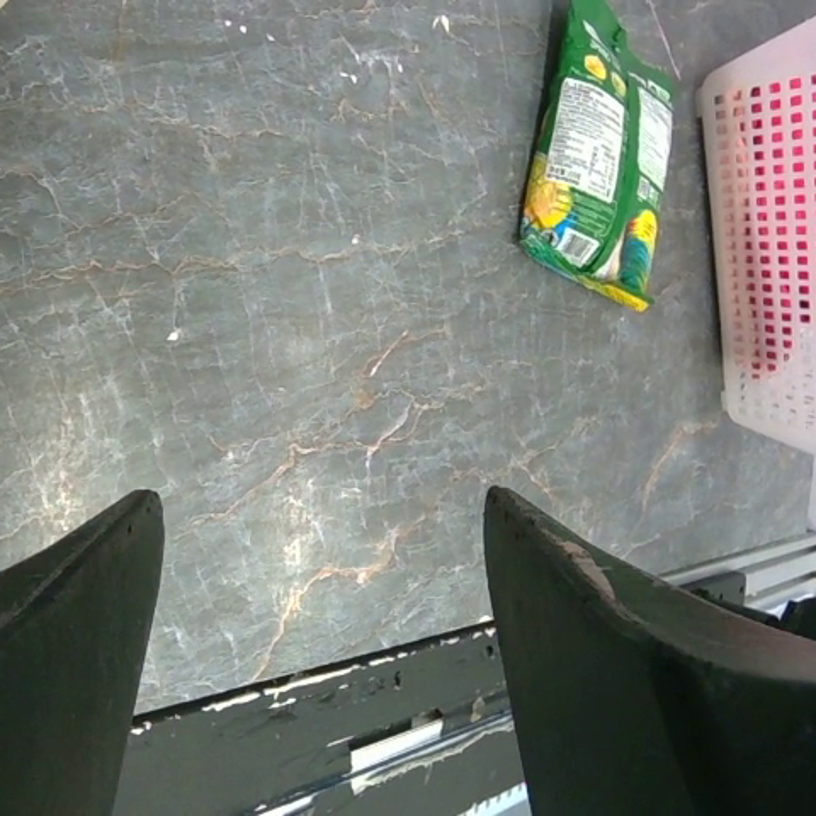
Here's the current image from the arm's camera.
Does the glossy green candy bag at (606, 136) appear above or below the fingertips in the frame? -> above
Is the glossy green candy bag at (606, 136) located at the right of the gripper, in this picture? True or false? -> true
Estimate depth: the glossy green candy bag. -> 421 mm
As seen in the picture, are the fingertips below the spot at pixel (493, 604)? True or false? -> false
